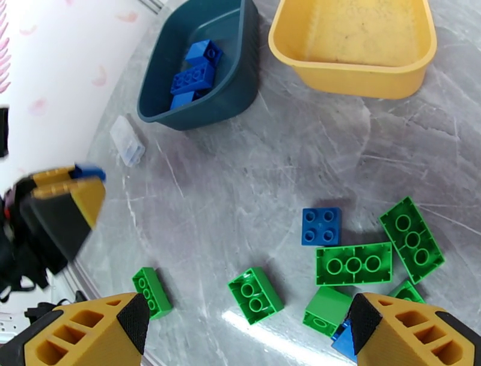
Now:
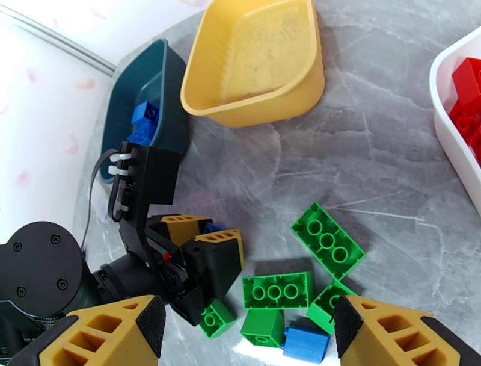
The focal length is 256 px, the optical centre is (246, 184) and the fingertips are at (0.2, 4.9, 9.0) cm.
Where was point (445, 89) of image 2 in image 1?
out of view
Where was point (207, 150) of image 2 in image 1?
[279, 107]
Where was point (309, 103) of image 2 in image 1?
[409, 91]
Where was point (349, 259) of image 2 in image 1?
[428, 262]
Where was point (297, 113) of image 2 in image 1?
[394, 97]
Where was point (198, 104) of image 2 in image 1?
[285, 52]
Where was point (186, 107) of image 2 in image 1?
[274, 51]
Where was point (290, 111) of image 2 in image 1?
[391, 93]
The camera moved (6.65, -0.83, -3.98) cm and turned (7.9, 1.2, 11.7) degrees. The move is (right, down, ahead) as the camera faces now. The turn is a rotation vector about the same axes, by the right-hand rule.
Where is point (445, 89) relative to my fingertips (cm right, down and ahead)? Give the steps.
In image 1: out of view, so can't triangulate
Depth by eye ~ 15.3 cm
Right of the camera ~ 17.2 cm
Down from the camera ~ -8.2 cm
Offset = (right, down, depth) - fingertips = (17.2, -8.2, 15.3) - (0.2, 4.9, 9.0) = (17.0, -13.1, 6.3) cm
Between the fingers? no
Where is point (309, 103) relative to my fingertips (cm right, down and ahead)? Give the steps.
In image 1: (409, 91)
Lens distortion: too large to triangulate
Depth by eye ~ 23.8 cm
Right of the camera ~ 6.3 cm
Down from the camera ~ -8.0 cm
Offset = (right, down, depth) - fingertips = (6.3, -8.0, 23.8) - (0.2, 4.9, 9.0) = (6.1, -12.9, 14.8) cm
Between the fingers? no
